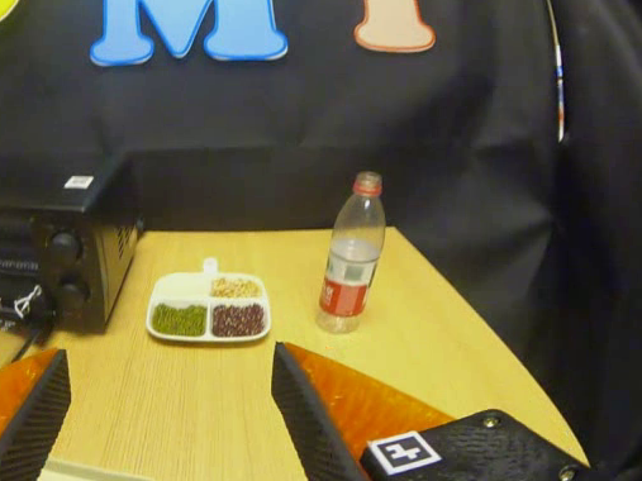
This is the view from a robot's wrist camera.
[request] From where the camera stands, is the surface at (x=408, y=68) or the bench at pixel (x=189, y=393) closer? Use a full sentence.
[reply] Out of the surface at (x=408, y=68) and the bench at pixel (x=189, y=393), closest to the camera is the bench at pixel (x=189, y=393).
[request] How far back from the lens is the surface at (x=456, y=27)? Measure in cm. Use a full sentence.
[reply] Relative to the camera, the surface at (x=456, y=27) sits at a depth of 65.8 centimetres.
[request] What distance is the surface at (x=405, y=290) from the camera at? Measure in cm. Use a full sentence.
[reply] Relative to the camera, the surface at (x=405, y=290) sits at a depth of 62.3 centimetres.
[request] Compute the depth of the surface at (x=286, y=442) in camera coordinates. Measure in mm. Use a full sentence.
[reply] In this image, the depth of the surface at (x=286, y=442) is roughly 336 millimetres.
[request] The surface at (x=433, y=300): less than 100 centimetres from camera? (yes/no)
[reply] yes
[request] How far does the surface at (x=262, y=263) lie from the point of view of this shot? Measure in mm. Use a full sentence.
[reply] Seen from the camera, the surface at (x=262, y=263) lies at a depth of 665 millimetres.
